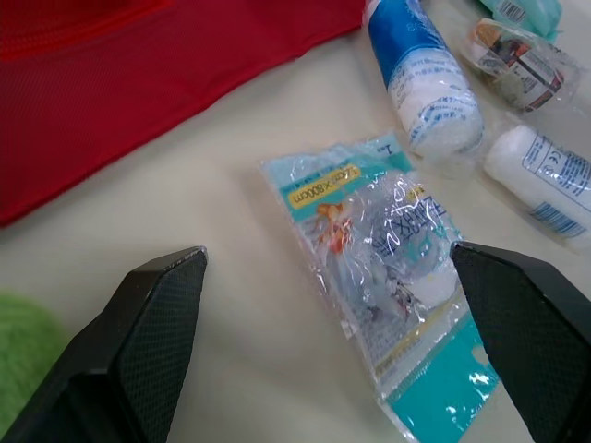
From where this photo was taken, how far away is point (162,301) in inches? Roughly 2.8 inches.
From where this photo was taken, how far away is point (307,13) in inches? Roughly 6.1 inches.
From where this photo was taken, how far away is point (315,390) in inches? Roughly 3.9 inches.
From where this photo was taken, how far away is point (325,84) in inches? Roughly 6.0 inches.
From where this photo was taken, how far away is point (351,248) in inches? Roughly 4.8 inches.
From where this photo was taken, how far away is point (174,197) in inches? Roughly 4.1 inches.
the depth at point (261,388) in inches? Roughly 3.7 inches.
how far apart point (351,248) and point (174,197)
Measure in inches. That's roughly 2.3 inches.
